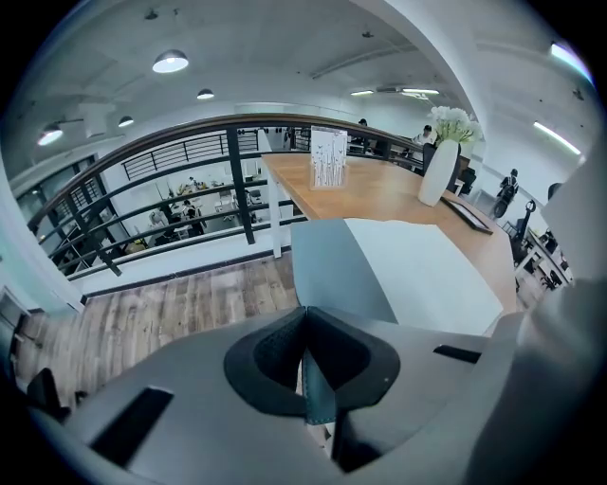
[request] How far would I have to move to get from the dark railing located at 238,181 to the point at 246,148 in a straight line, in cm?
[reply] around 548.5 cm
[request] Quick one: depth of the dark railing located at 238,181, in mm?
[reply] around 817 mm
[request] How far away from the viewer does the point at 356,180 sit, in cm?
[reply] around 44.4 cm
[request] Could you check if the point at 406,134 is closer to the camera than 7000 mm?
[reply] yes
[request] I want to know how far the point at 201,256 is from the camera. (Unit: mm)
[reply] around 1034 mm
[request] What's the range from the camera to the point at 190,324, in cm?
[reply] around 70.9 cm
